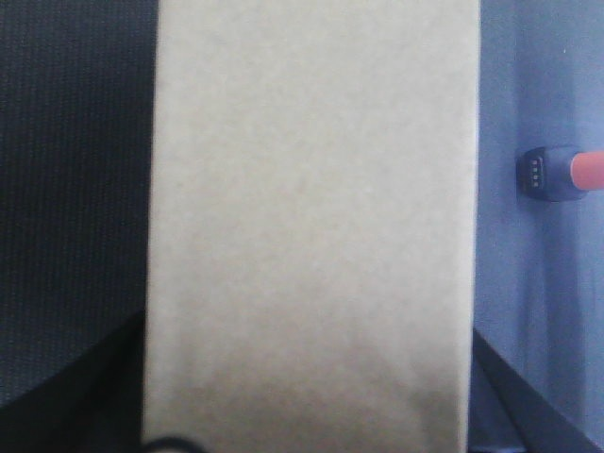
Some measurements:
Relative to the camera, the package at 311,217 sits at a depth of 72 millimetres.
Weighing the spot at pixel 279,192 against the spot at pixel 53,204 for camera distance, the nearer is the spot at pixel 279,192.
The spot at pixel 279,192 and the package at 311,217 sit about 6 millimetres from each other.
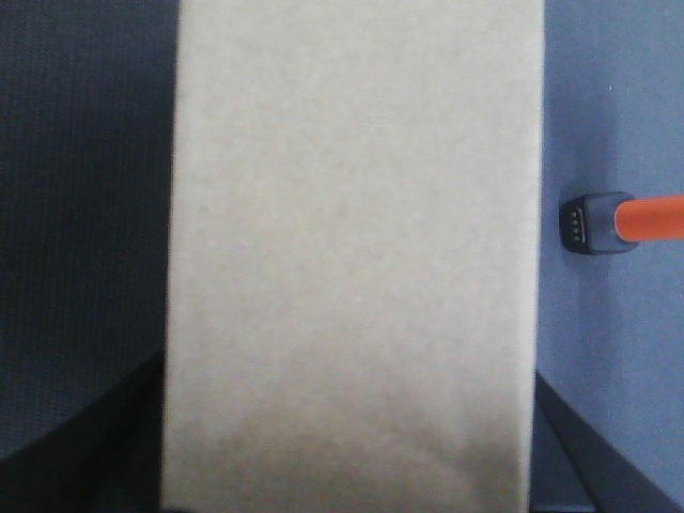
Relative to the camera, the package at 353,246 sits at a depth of 72 millimetres.
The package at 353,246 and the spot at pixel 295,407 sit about 23 millimetres from each other.
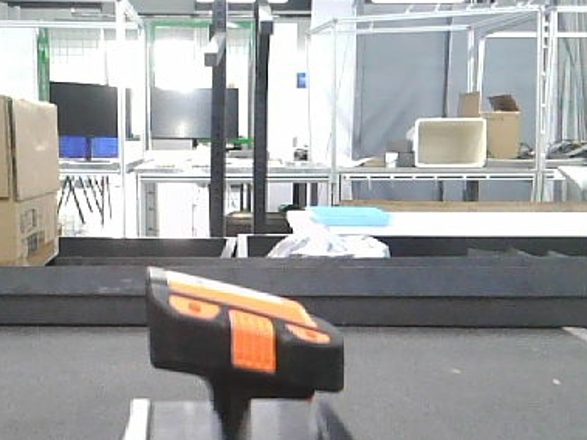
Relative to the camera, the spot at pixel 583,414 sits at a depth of 700 millimetres.
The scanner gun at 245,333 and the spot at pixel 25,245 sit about 791 millimetres from each other.
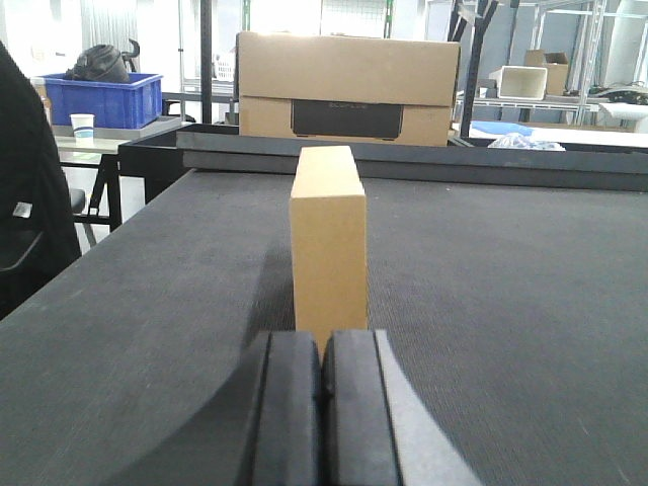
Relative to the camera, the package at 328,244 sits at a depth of 344 millimetres.
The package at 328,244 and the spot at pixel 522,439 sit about 187 millimetres from each other.
